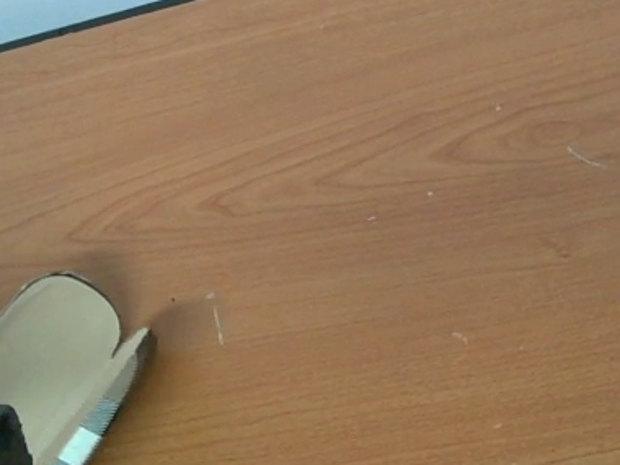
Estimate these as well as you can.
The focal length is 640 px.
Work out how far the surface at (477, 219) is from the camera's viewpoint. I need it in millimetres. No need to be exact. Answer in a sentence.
In camera coordinates, the surface at (477, 219) has a depth of 343 millimeters.
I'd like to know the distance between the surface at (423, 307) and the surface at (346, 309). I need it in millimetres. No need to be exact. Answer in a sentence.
Measured point to point, the surface at (423, 307) and the surface at (346, 309) are 41 millimeters apart.
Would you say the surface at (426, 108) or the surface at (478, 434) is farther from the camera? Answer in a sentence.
Looking at the surface at (426, 108) and the surface at (478, 434), the one further back is the surface at (426, 108).
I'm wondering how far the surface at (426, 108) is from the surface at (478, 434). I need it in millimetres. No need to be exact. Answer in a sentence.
The direct distance between the surface at (478, 434) and the surface at (426, 108) works out to 195 millimeters.
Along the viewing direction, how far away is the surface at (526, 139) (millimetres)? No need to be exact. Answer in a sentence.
The depth of the surface at (526, 139) is 358 millimeters.
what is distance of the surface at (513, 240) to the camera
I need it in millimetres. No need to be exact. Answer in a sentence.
The depth at the surface at (513, 240) is 332 millimeters.
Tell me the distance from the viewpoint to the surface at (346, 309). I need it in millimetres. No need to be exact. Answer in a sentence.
The distance between the lens and the surface at (346, 309) is 341 millimeters.
